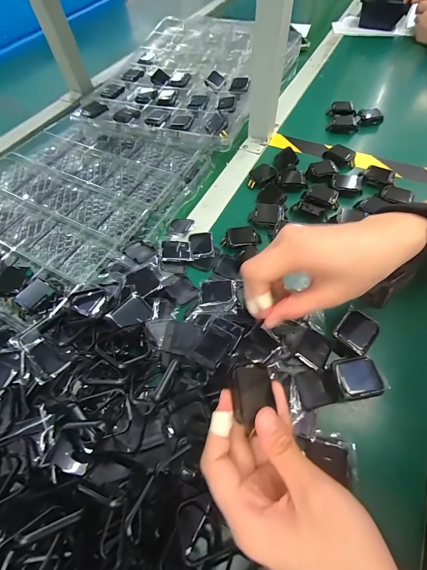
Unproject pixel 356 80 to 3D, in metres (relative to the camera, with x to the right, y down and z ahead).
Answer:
(0.359, -0.512, 0.638)

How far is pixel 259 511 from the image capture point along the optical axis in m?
0.15

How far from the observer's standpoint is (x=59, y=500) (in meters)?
0.21

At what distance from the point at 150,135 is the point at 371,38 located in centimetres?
70.5

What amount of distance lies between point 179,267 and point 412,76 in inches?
29.82

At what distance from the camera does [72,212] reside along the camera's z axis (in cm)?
38.3

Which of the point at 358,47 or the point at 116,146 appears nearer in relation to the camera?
the point at 116,146

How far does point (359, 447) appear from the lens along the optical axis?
0.889ft

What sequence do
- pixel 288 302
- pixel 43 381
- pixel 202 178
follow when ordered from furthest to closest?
pixel 202 178 > pixel 43 381 > pixel 288 302

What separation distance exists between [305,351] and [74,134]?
1.779ft

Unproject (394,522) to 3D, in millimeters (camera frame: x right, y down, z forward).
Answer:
(151, 198, 230)

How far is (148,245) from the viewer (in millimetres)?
345

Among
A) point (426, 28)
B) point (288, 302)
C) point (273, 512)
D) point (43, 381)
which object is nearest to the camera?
point (273, 512)

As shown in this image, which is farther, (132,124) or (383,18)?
(383,18)

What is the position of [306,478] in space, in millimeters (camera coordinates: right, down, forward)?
(54, 110, 157)

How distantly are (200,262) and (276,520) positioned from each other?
256 mm

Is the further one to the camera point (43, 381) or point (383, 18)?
point (383, 18)

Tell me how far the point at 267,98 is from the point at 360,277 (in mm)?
394

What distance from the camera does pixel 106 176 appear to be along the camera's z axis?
16.61 inches

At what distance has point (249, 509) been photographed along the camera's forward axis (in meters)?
0.15

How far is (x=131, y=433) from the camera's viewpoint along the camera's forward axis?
0.807 feet

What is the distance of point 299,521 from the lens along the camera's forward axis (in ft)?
0.48

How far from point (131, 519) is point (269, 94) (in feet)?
1.81
